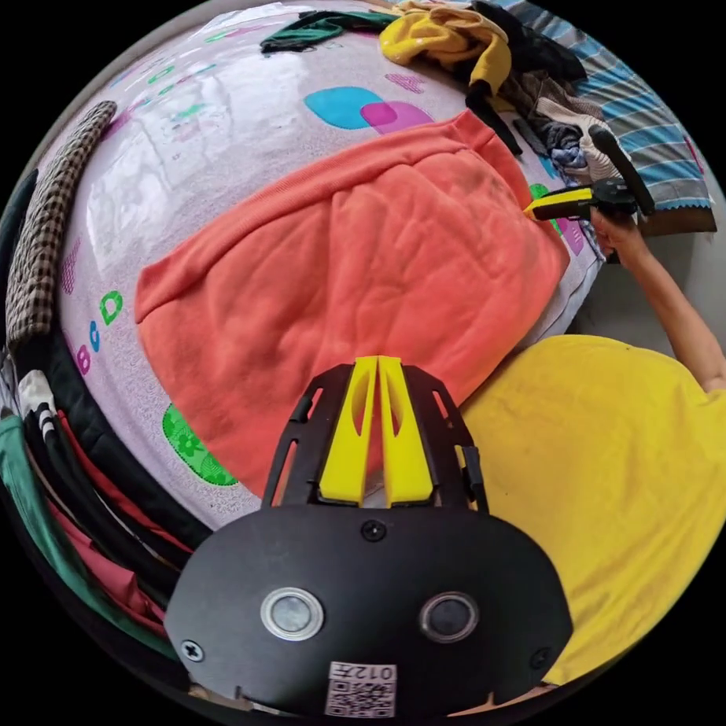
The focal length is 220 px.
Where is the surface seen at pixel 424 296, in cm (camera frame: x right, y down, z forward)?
(5.5, -6.0, 19.1)

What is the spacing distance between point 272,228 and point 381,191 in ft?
0.360

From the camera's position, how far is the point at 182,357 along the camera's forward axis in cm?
15.7

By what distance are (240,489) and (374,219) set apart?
0.334 meters

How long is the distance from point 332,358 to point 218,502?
24.0cm

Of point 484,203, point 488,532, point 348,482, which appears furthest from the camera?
point 484,203

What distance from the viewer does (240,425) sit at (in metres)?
0.177

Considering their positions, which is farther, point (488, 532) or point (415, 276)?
point (415, 276)

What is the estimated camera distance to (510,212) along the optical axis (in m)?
0.211

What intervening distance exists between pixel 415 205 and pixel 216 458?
30.7 cm

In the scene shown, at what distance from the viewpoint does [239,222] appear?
0.150 meters

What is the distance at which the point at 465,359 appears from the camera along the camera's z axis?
7.71 inches

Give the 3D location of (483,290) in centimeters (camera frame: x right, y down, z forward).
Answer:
(12.0, -7.3, 19.6)

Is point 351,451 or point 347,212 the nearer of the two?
point 351,451

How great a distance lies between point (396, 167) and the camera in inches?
6.83

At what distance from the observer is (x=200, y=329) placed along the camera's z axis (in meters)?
0.163

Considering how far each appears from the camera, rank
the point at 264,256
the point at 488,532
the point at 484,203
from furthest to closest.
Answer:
the point at 484,203, the point at 264,256, the point at 488,532

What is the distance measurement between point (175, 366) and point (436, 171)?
0.327m

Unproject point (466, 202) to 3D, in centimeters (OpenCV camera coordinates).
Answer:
(11.1, -17.5, 18.8)

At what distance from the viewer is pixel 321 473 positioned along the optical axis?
67mm

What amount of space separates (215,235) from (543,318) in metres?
0.483

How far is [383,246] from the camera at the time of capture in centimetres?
18.0

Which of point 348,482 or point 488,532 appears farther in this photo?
point 348,482
